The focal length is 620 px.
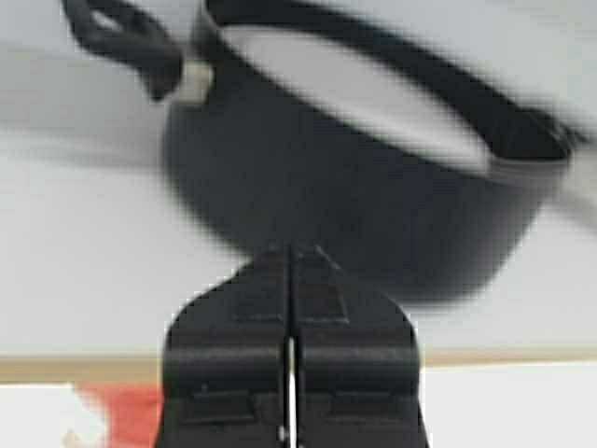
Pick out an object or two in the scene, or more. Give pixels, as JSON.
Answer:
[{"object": "pot", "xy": [373, 187]}, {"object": "black side handle", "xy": [126, 42]}]

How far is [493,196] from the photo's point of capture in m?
0.336

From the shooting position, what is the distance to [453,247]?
351 millimetres

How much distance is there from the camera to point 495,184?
0.330 metres

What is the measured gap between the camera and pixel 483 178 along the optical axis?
1.066 feet

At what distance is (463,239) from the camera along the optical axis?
0.349 meters

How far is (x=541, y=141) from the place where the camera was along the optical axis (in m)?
0.511

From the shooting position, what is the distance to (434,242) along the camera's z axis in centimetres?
34.3

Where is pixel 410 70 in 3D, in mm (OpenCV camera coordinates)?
(104, -164, 594)

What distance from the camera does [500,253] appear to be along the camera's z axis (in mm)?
383
